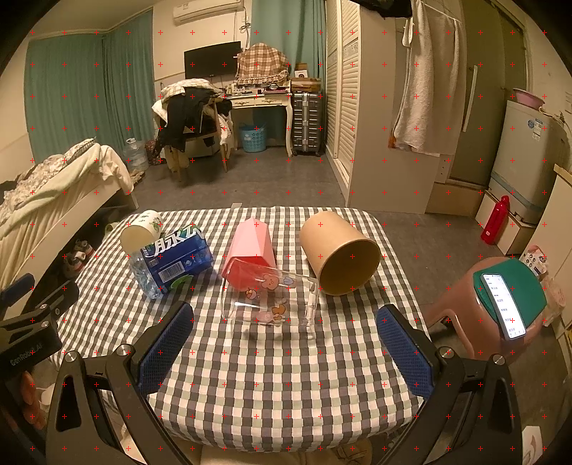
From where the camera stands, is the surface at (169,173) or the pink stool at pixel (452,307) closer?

pink stool at pixel (452,307)

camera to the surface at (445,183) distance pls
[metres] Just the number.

1.25

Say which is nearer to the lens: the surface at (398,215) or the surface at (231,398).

surface at (231,398)

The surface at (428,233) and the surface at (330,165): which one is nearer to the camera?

surface at (428,233)

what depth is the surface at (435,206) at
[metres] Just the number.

1.37

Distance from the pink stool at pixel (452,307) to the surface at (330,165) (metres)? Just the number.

1.93

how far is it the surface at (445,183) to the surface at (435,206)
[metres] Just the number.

0.20

